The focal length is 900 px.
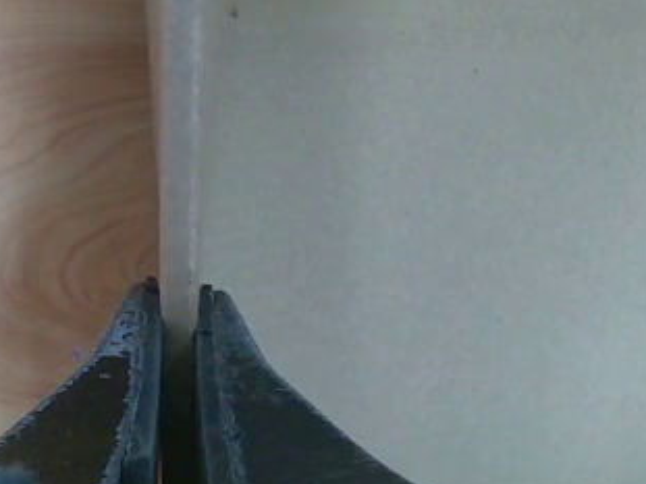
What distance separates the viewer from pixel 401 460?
0.699ft

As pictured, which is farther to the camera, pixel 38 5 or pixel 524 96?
pixel 524 96

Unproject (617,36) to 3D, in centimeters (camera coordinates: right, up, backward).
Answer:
(6.8, 4.8, -21.9)

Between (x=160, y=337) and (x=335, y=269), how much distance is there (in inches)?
3.46

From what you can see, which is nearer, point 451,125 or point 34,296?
point 34,296

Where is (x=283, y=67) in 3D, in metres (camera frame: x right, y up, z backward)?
(-0.009, 0.037, -0.190)

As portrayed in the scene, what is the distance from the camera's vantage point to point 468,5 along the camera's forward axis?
8.05 inches

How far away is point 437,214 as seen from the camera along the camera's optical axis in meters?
0.208

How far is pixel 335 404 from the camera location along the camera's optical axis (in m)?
0.206

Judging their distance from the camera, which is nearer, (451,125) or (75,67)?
(75,67)

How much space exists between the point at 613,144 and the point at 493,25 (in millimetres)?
42

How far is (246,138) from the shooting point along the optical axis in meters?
0.190

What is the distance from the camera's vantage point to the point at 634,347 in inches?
9.11

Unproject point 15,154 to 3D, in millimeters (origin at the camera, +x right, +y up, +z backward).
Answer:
(-64, 18, -179)

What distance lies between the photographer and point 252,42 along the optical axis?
187 mm

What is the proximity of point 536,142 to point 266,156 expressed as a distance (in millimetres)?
65

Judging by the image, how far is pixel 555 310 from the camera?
222mm

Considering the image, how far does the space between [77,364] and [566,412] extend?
0.383 ft

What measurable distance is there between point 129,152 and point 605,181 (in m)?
0.113

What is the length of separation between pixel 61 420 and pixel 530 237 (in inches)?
5.92

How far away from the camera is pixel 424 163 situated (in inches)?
8.08
